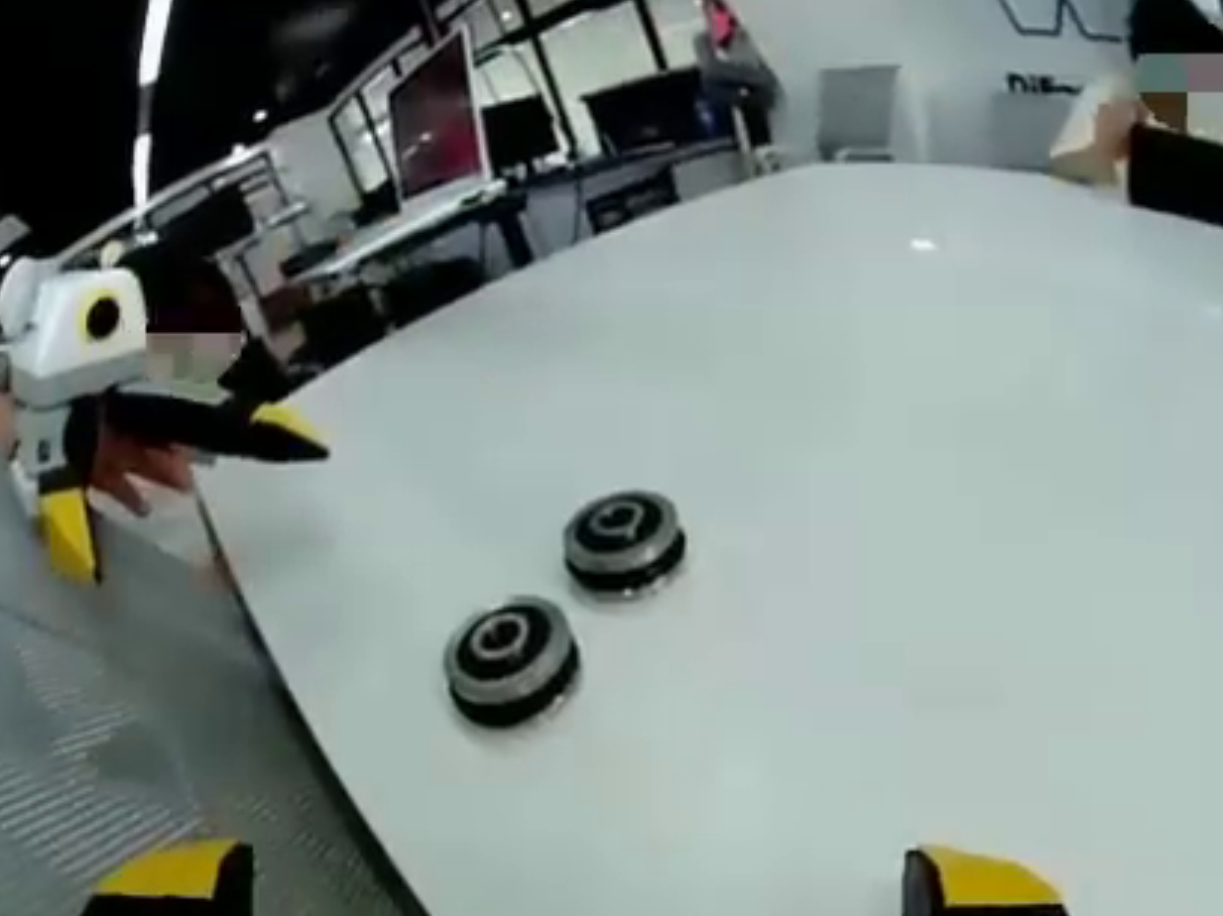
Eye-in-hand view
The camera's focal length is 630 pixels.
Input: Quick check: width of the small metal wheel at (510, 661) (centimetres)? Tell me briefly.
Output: Maybe 4.0 centimetres.
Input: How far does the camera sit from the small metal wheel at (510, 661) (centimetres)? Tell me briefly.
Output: 18.6 centimetres from the camera.
